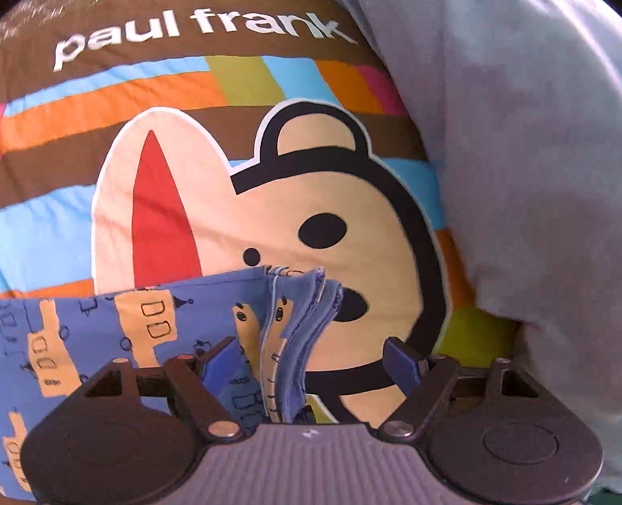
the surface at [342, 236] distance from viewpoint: 26.6 centimetres
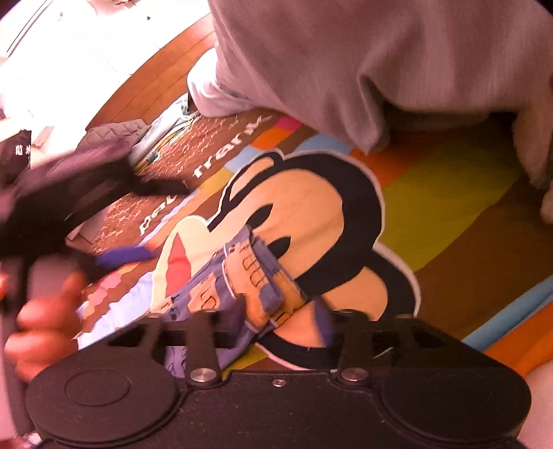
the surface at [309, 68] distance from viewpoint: 15.0 centimetres
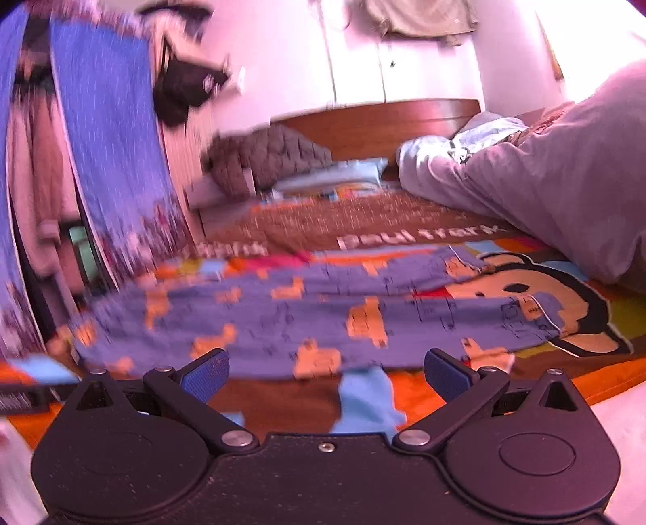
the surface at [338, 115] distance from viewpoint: 185.2 centimetres
